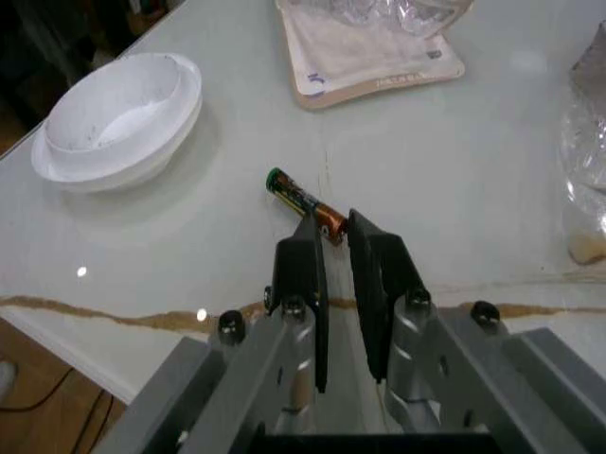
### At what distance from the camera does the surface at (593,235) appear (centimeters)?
11.8cm

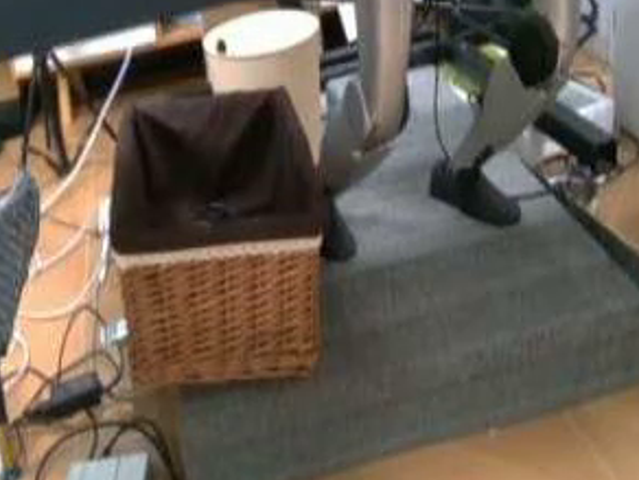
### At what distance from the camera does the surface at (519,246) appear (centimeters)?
132.9cm

